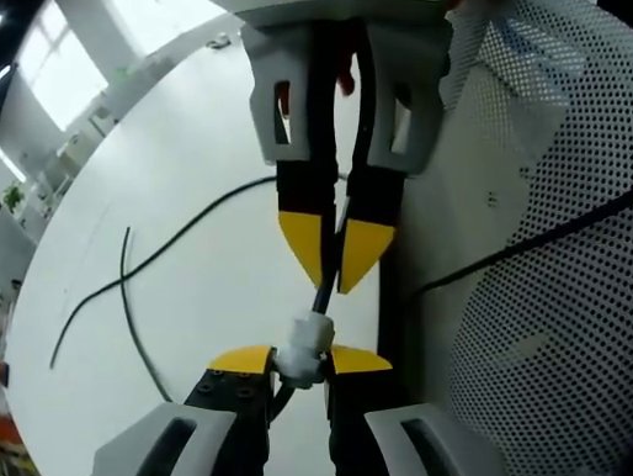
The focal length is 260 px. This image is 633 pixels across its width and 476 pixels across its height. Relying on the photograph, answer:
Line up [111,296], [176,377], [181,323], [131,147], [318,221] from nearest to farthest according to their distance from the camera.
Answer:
1. [318,221]
2. [176,377]
3. [181,323]
4. [111,296]
5. [131,147]

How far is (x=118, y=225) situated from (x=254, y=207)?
31.2 cm

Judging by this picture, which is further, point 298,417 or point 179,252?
point 179,252

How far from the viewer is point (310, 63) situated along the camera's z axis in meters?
0.088

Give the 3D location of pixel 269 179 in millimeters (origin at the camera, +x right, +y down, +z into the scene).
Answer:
(-61, -76, 330)

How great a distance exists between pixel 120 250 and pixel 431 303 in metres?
0.452

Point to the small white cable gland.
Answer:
(306,342)

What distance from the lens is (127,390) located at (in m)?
0.211

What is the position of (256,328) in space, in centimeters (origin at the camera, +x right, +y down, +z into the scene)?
(-5.4, 8.4, 22.6)

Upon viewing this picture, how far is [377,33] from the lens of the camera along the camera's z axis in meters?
0.070

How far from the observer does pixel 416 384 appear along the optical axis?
0.570ft

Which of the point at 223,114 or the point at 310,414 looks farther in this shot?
the point at 223,114

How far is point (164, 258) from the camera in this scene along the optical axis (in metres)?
0.307

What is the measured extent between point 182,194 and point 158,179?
119 mm

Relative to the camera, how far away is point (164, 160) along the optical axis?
0.464m

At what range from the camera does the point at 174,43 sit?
1.620 meters

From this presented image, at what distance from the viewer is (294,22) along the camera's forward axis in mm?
76

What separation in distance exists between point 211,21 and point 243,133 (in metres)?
2.141
